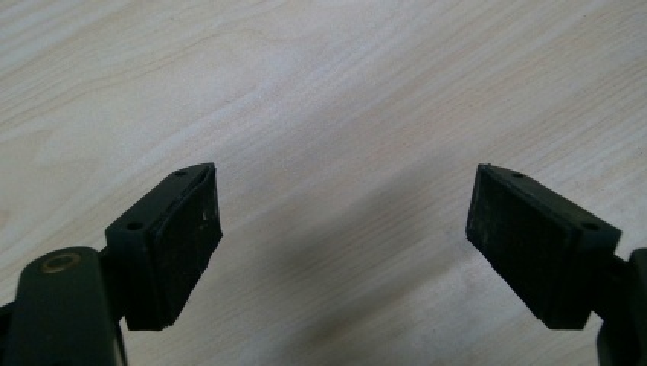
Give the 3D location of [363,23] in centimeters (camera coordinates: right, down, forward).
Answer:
(1.7, -6.4, 13.2)

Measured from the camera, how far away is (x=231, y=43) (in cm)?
13.4

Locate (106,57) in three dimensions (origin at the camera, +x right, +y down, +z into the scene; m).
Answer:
(-0.090, -0.052, 0.136)

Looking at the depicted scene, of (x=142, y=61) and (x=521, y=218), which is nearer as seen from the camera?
(x=521, y=218)

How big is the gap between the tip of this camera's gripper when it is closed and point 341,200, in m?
0.013

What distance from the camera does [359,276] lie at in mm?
122

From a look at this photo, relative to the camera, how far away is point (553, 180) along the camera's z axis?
12.2cm

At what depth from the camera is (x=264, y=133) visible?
0.425 feet

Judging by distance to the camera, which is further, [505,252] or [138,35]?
[138,35]

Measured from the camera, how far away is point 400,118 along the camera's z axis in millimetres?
127

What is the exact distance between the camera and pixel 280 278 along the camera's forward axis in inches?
4.84

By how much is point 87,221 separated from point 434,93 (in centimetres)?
14.5

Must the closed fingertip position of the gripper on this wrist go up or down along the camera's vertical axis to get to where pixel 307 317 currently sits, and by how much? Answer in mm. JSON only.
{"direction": "down", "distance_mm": 43}

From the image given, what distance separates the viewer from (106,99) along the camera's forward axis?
13.5cm

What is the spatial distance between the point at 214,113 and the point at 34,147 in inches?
3.00

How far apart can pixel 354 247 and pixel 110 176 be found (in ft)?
0.330

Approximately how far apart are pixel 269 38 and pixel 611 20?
0.133m

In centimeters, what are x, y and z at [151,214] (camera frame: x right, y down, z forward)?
(-3.7, 0.7, 7.1)

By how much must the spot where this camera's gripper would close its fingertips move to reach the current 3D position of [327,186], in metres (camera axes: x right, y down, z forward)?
(-0.009, -0.005, 0.013)

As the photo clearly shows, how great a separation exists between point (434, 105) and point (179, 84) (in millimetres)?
102

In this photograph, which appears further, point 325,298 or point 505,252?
point 325,298

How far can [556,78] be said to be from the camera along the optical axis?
0.126m

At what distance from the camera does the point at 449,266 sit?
0.120 metres

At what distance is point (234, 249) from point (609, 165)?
144 millimetres

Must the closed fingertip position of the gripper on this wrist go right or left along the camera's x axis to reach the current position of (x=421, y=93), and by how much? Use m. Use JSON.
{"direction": "right", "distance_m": 0.028}
